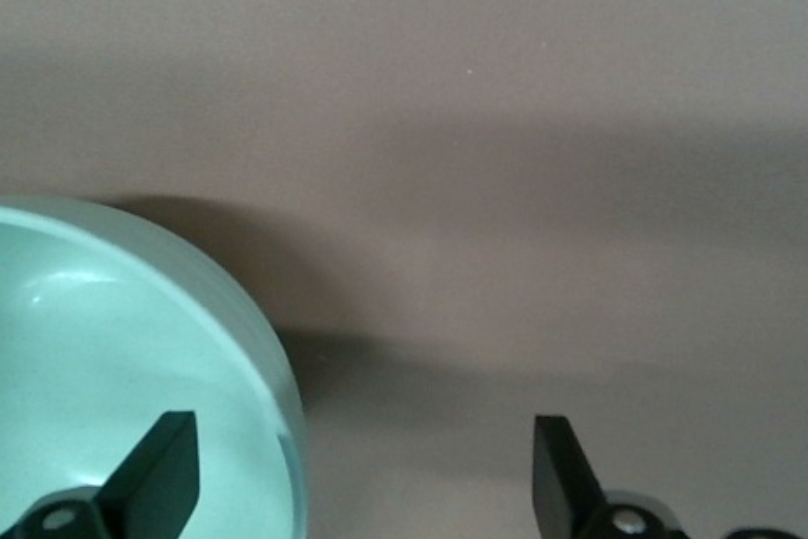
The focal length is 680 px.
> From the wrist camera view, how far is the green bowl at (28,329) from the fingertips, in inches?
Roughly 4.2 inches.
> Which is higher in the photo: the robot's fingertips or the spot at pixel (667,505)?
The robot's fingertips.
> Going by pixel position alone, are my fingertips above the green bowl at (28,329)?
No.
